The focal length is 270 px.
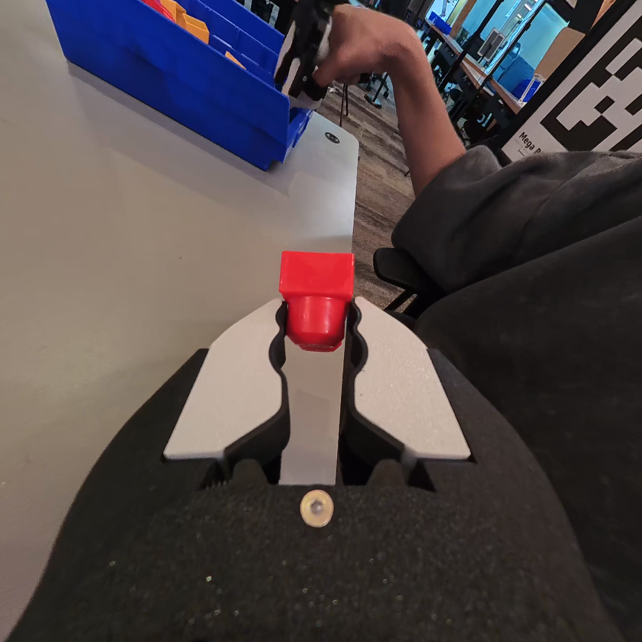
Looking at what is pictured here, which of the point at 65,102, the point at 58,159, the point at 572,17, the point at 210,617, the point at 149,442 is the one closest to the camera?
the point at 210,617

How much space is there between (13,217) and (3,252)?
0.036m

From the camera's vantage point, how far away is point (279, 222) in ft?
1.156

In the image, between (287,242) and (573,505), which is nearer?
(573,505)

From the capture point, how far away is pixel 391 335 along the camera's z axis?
10.0 cm

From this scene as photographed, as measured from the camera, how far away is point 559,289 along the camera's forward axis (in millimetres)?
268

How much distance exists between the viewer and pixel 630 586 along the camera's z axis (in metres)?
0.178

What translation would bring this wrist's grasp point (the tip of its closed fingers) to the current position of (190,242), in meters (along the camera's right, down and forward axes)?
(-0.133, -0.071, 0.134)

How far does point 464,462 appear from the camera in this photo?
0.060 metres

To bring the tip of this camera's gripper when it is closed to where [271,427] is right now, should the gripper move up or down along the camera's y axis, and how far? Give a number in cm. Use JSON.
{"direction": "down", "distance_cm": 3.7}

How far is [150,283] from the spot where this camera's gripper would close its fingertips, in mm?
177

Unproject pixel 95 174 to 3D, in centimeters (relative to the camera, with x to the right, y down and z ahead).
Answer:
(-22.5, -14.6, 26.8)

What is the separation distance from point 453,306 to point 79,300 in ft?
1.299

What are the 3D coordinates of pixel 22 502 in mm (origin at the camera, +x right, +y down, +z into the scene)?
(-160, 98, 145)

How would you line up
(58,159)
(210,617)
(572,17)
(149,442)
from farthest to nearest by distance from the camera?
(572,17) > (58,159) > (149,442) > (210,617)

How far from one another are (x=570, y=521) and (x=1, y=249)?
1.579 ft

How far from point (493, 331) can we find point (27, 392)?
407 mm

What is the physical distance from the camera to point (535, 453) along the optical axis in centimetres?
24.7

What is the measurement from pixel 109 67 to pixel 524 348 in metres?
0.579

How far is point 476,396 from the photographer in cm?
7.6

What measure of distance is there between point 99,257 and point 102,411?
0.132 meters

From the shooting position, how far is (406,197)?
2.352 meters

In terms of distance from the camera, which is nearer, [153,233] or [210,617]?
[210,617]

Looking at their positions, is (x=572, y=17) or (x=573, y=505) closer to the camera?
(x=573, y=505)

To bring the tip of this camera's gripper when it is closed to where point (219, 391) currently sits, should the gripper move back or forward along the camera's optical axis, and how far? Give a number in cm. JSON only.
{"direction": "back", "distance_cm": 6.6}

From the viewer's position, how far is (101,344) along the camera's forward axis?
0.198 m

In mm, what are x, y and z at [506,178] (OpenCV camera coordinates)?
(226, -174, 328)
